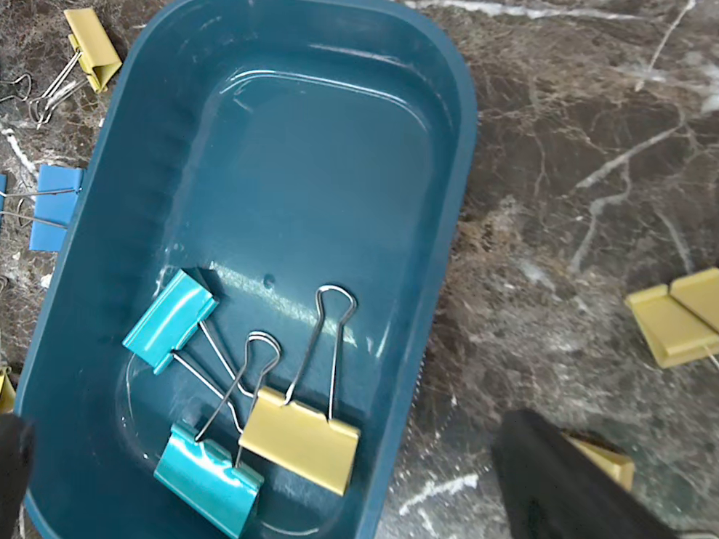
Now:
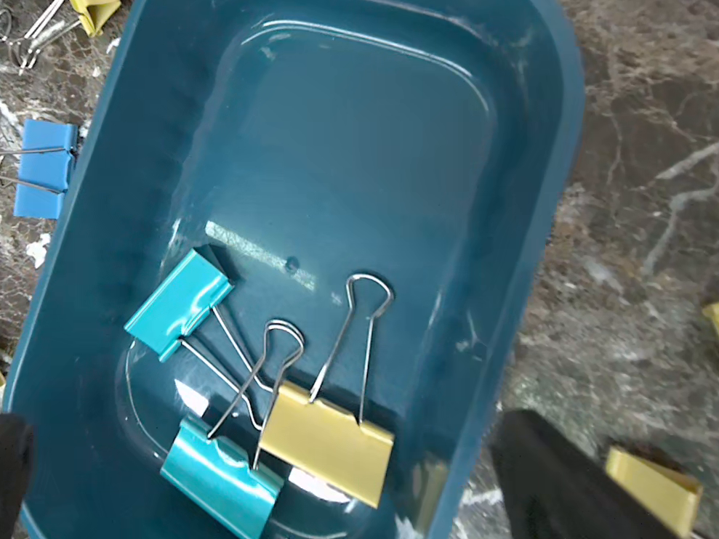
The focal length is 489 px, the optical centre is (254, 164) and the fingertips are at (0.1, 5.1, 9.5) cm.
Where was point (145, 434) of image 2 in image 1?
[141, 441]
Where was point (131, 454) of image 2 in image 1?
[129, 460]
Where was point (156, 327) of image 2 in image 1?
[150, 342]
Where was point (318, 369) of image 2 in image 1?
[293, 374]
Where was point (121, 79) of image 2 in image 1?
[113, 128]
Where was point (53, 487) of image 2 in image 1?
[62, 495]
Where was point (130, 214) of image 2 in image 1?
[127, 243]
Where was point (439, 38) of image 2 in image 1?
[384, 78]
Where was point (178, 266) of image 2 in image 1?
[169, 286]
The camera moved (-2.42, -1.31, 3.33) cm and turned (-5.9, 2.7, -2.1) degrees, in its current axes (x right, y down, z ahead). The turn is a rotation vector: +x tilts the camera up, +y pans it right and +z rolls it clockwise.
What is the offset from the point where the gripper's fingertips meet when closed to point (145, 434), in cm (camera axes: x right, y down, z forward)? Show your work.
Match in image 1: (141, 441)
Lens distortion: small
Without the rotation = (141, 441) rotated by (5.9, -2.7, 2.1) degrees = (114, 376)
Parallax in y = 376 − 434 = -58 px
Pixels from centre = 376 − 164 = 212 px
Depth = (focal length × move down − pixels from centre × move ahead) ÷ parallax = (489 × (-1.31) − 212 × 3.33) ÷ (-58) = (-640.59 − 705.96) ÷ (-58) = -1346.55 ÷ (-58) = 23.2 cm
Right of the camera ≈ -5.2 cm
Down from the camera ≈ 11.9 cm
From the fingertips = (right, down, depth) − fingertips = (-5.2, 11.9, 23.2) − (0.1, 5.1, 9.5) = (-5.3, 6.8, 13.7) cm
Would closing now pinch that exact spot? no
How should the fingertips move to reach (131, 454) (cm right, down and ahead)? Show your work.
Match in image 1: (129, 460)
Lens distortion: small
Without the rotation = (129, 460) rotated by (5.9, -2.7, 2.1) degrees = (102, 393)
Parallax in y = 393 − 454 = -61 px
Pixels from centre = 393 − 164 = 229 px
Depth = (focal length × move down − pixels from centre × move ahead) ÷ parallax = (489 × (-1.31) − 229 × 3.33) ÷ (-61) = (-640.59 − 762.57) ÷ (-61) = -1403.16 ÷ (-61) = 23.0 cm
Right of the camera ≈ -5.8 cm
Down from the camera ≈ 12.7 cm
From the fingertips = (right, down, depth) − fingertips = (-5.8, 12.7, 23.0) − (0.1, 5.1, 9.5) = (-5.9, 7.6, 13.5) cm
Would closing now pinch that exact spot? no
